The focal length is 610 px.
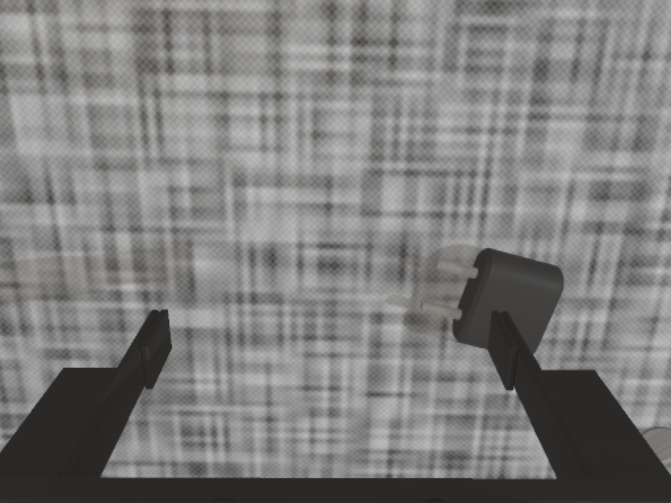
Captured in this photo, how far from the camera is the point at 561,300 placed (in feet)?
0.842

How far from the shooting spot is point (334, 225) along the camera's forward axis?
9.63 inches

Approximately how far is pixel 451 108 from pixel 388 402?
131 millimetres

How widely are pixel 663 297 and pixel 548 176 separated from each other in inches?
2.98

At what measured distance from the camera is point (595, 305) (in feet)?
0.846

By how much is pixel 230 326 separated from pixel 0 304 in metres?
0.096

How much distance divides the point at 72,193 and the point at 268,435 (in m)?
0.135

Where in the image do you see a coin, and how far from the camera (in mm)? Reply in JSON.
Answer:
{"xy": [661, 441], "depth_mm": 280}

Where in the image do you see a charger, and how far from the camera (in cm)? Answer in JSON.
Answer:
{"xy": [502, 290], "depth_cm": 23.5}

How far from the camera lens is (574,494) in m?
0.101

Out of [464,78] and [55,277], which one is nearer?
[464,78]

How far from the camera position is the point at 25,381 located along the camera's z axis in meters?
0.269

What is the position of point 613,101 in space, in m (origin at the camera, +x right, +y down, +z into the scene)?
(0.104, -0.056, 0.228)

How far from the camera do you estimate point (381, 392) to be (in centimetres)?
27.2

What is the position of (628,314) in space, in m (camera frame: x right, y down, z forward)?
(0.124, 0.027, 0.259)

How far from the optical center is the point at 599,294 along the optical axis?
0.256 metres

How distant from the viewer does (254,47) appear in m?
0.221
